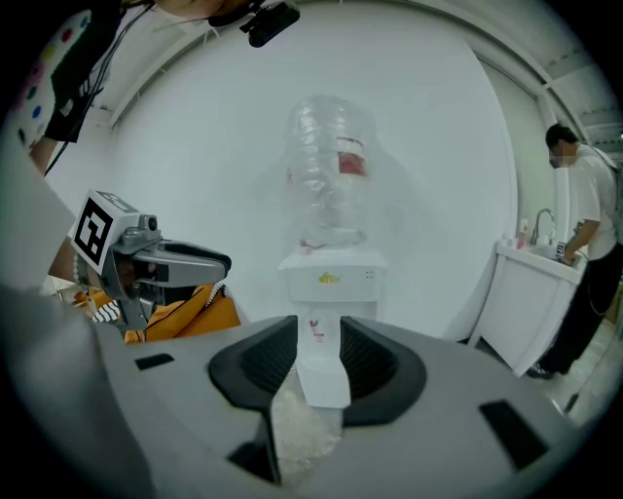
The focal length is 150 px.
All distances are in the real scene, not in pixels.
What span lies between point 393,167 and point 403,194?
0.13 m

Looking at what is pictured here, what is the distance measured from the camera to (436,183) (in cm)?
53.0

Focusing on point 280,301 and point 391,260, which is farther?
point 280,301

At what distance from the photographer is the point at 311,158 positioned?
1.198ft

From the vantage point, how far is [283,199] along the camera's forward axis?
0.63m

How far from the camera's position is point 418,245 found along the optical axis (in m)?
0.60

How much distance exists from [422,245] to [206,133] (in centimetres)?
131.1

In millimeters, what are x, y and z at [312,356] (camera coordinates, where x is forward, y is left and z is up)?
(485, 9, -418)

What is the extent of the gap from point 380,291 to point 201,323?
2.610 feet

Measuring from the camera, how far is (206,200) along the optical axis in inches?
27.29

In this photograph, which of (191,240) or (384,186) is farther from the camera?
(191,240)

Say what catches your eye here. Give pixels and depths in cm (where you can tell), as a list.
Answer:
- dispenser (329, 283): 37.1 cm
- person (585, 233)

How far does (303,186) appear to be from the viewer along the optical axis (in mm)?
397

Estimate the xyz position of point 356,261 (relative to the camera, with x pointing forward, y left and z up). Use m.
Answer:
(0.373, -0.107, -0.039)

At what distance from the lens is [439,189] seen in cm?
53.4

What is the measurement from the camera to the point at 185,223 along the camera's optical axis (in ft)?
2.46

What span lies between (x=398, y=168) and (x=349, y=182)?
1.229 feet

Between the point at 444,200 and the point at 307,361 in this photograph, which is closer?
the point at 307,361
